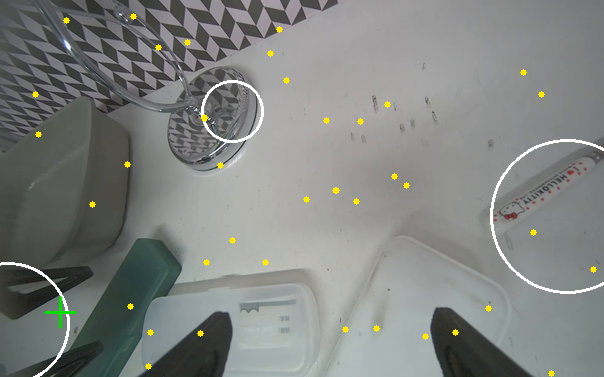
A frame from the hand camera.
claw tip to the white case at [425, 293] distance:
10.0 cm
